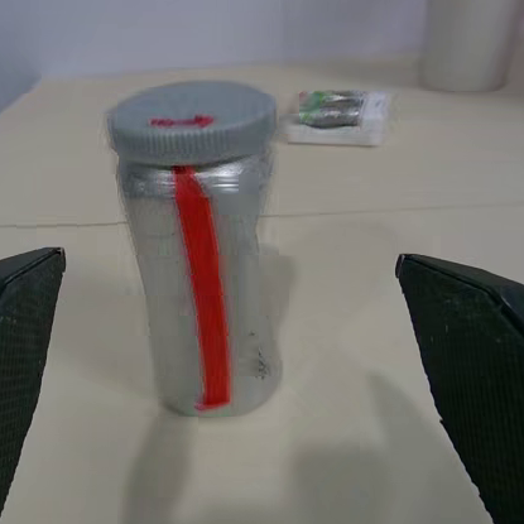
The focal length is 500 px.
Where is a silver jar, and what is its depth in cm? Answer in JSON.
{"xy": [191, 140], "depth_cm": 13.7}
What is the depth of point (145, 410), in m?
0.193
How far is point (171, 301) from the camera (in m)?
0.162
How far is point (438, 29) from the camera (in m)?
0.487
